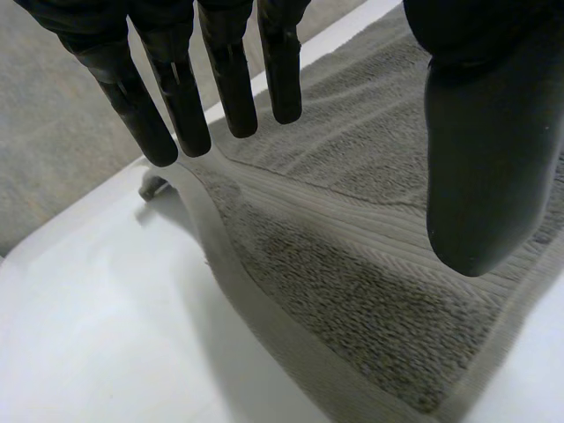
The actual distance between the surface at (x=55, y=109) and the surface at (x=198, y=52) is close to 0.25 meters.
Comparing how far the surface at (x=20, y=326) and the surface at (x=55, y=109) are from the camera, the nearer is the surface at (x=20, y=326).
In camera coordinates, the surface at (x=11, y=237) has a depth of 0.57 meters.
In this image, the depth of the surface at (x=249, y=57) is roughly 0.66 meters.
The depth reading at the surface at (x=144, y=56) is 0.58 meters.
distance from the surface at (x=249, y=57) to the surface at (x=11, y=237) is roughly 0.52 meters
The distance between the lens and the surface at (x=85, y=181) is 0.59 meters.
